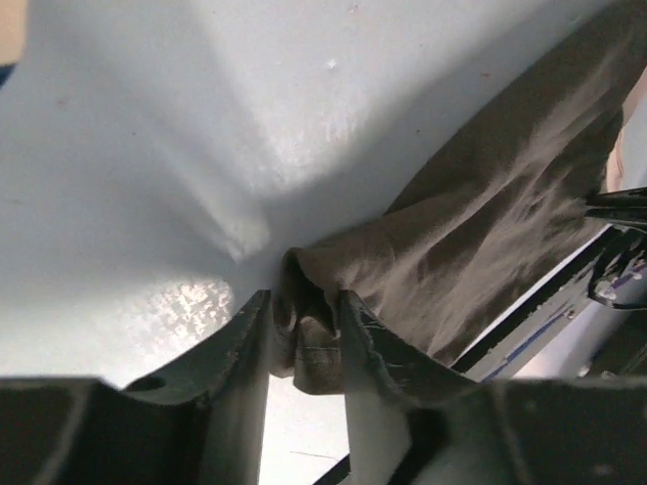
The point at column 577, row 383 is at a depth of 0.035 m.
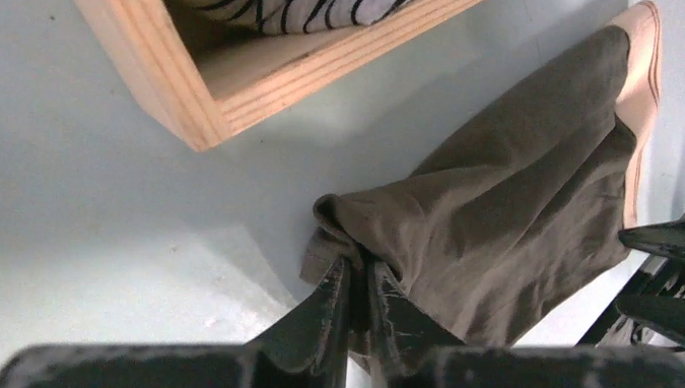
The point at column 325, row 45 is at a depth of 0.086 m.
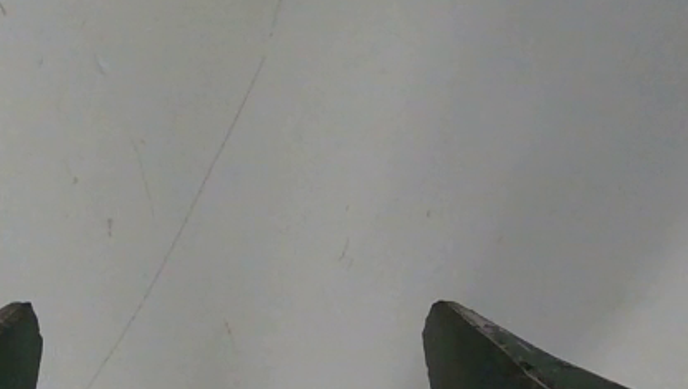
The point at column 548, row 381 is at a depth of 0.103 m.
